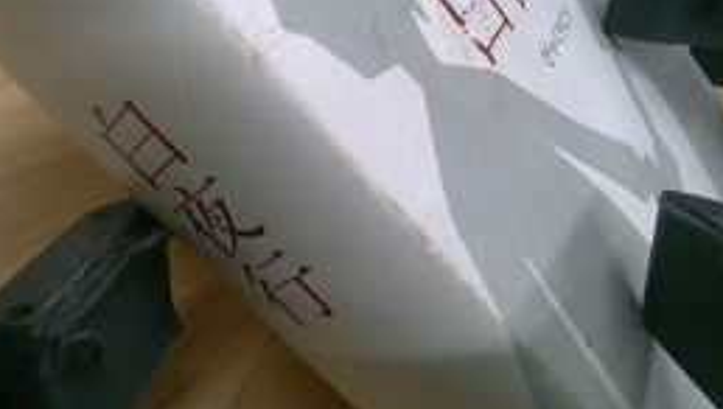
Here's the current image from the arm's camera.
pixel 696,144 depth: 6.3 inches.
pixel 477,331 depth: 3.0 inches.
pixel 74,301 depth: 2.6 inches.
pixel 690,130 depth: 6.3 inches.
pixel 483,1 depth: 3.9 inches.
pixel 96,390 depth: 2.8 inches.
